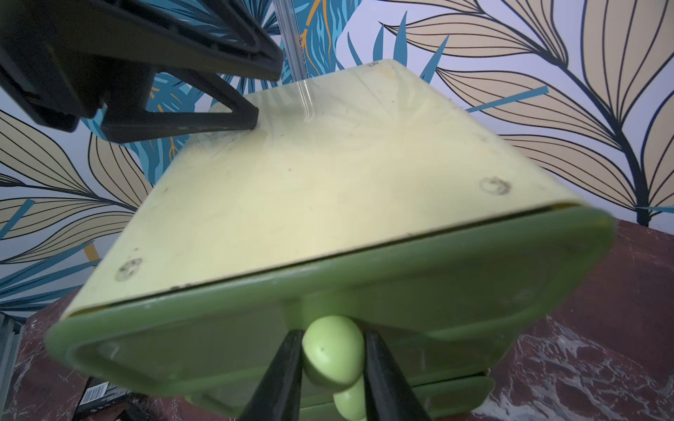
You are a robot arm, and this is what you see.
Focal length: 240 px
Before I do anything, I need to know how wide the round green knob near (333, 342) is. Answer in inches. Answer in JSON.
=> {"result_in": 0.8}
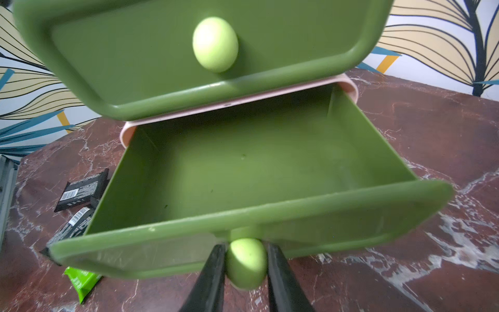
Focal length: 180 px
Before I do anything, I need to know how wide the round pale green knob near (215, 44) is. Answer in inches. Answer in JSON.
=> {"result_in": 0.9}
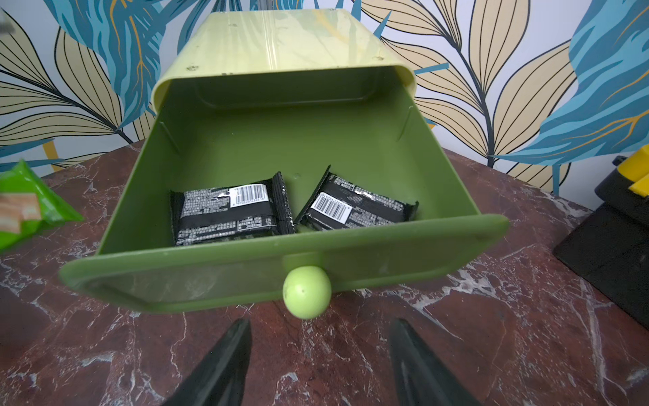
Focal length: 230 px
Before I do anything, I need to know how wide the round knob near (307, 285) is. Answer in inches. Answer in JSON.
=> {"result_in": 0.9}
